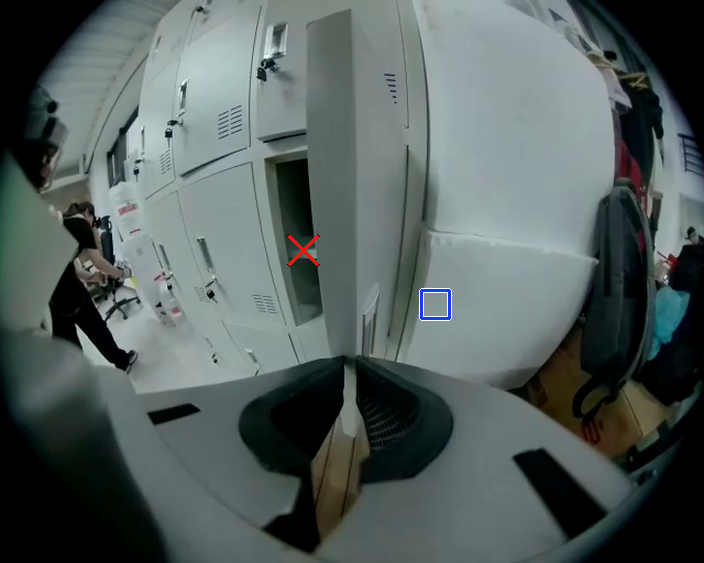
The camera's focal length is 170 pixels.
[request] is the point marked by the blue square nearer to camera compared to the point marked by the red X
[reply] Yes.
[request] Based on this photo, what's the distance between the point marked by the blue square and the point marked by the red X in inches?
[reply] Approximately 12.3 inches.
